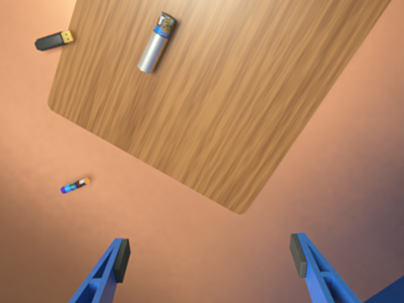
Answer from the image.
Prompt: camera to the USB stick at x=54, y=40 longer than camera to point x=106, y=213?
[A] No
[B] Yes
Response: A

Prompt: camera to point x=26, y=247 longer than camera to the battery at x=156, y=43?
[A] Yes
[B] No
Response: A

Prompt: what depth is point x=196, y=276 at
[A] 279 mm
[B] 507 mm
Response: B

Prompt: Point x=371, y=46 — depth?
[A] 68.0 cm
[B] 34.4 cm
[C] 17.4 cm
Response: B

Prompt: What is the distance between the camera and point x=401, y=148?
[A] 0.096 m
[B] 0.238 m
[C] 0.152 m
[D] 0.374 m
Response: D

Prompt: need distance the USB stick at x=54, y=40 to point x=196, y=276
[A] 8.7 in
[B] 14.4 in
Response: B

